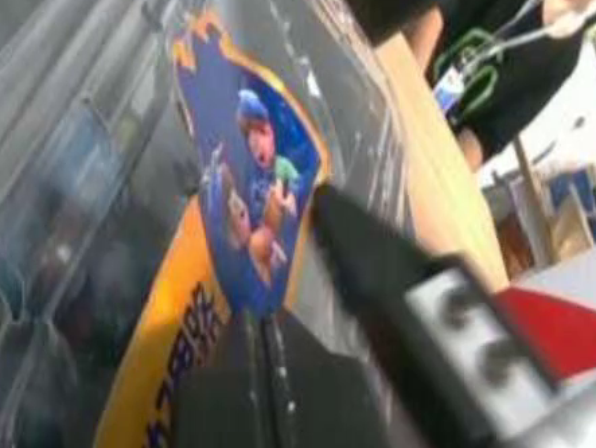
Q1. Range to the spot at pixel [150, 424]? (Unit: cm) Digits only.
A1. 13.3

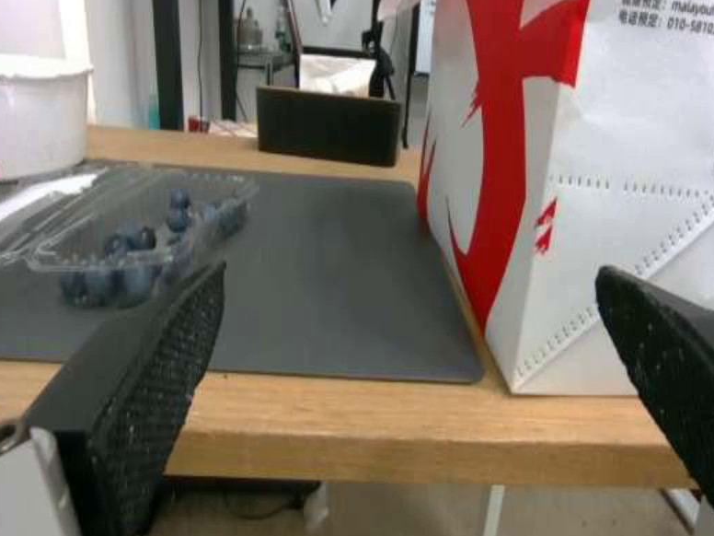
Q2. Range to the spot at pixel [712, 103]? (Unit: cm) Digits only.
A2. 19.5

